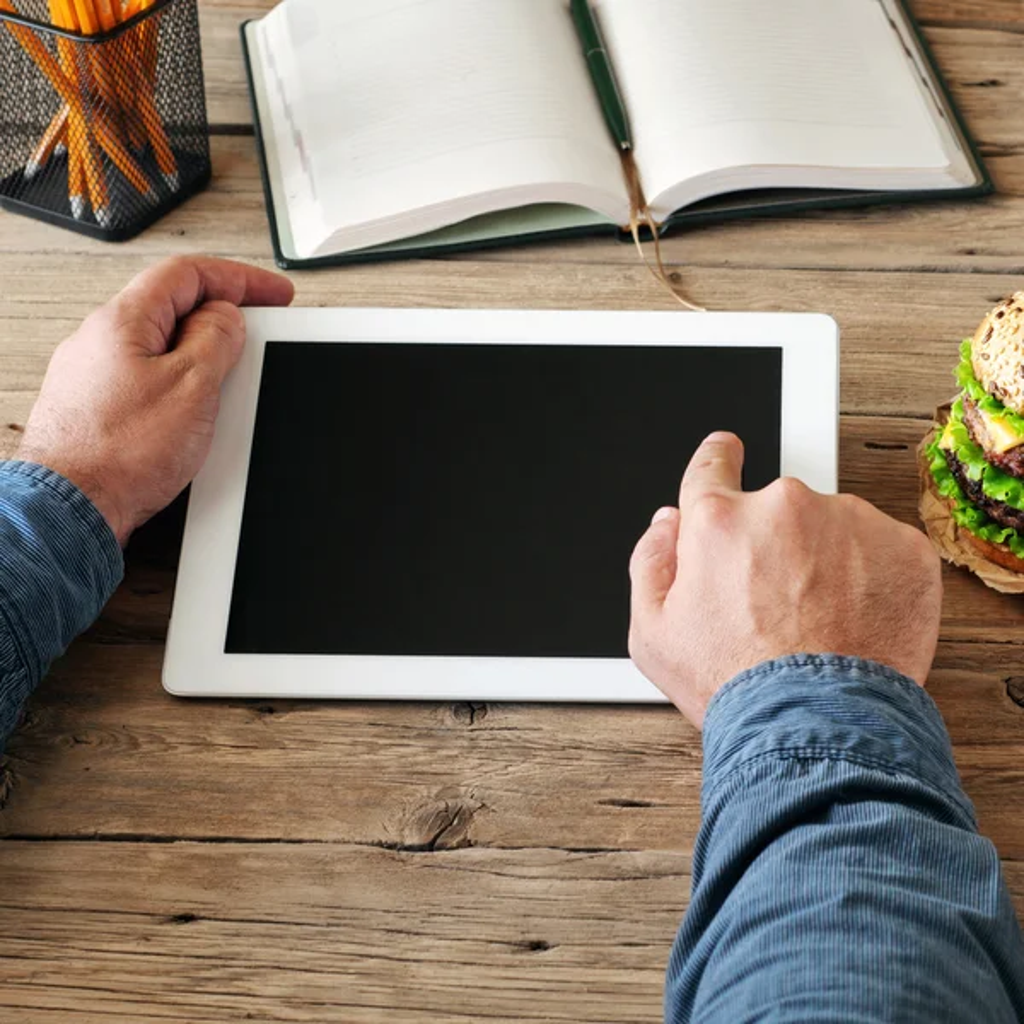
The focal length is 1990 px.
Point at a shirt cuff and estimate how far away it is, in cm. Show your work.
Location: (830, 722)
Endpoints: (707, 712), (946, 733)
Span in pixels = sqrt((946 - 707)**2 + (733 - 712)**2) = 240 px
True span ~ 7.7 cm
Depth = focal length * true span / span in pixels = 1990 * 7.7 / 240 = 63.8 cm
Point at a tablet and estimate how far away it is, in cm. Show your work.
Location: (466, 494)
Endpoints: (174, 596), (835, 366)
Span in pixels = sqrt((835 - 174)**2 + (596 - 366)**2) = 700 px
True span ~ 26.6 cm
Depth = focal length * true span / span in pixels = 1990 * 26.6 / 700 = 75.6 cm
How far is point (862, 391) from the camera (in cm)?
83.3
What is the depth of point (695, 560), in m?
0.70
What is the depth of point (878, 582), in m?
0.69
